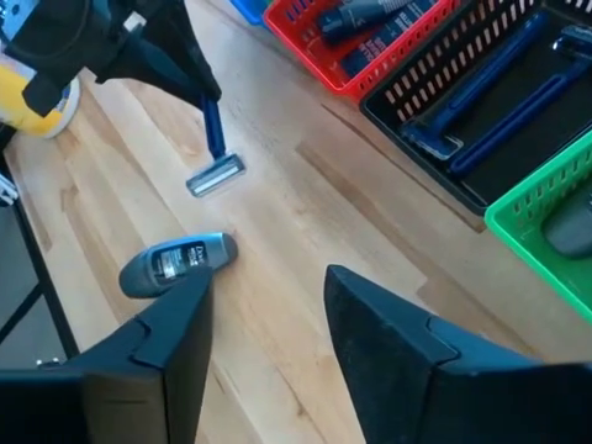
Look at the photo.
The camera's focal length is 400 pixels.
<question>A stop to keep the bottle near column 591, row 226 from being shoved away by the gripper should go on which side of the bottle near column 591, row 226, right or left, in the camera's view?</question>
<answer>Right.</answer>
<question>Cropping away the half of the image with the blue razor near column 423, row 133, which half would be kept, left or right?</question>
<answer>Left.</answer>
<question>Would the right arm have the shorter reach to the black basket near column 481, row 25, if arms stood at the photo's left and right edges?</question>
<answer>Yes.</answer>
